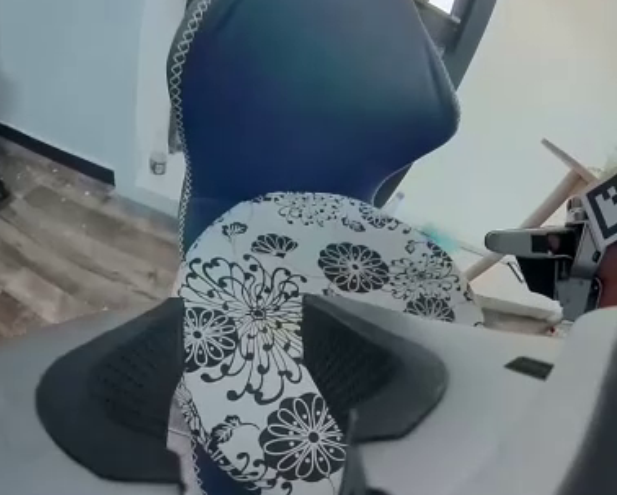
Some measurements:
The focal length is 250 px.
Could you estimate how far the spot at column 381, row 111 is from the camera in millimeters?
Around 302 mm
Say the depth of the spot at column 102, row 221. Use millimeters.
Around 562 mm
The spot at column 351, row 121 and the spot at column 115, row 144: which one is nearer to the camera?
The spot at column 351, row 121
